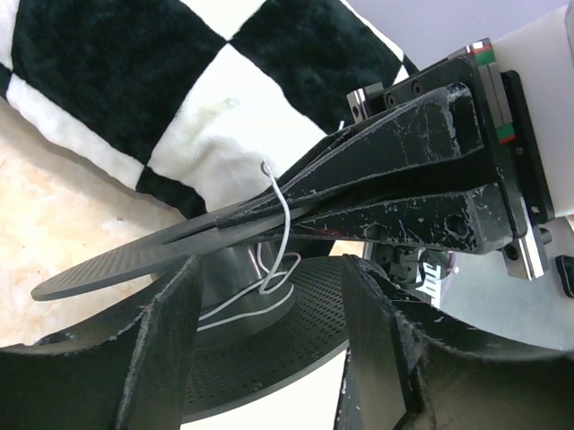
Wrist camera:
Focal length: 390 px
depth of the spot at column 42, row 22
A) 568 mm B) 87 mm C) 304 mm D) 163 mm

C

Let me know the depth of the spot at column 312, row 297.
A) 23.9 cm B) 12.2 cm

A

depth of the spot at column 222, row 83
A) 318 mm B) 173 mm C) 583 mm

A

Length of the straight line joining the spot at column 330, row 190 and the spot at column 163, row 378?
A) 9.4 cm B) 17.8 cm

A

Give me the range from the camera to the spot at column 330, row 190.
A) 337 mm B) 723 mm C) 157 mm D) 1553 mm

C

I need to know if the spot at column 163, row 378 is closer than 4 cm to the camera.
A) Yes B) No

B

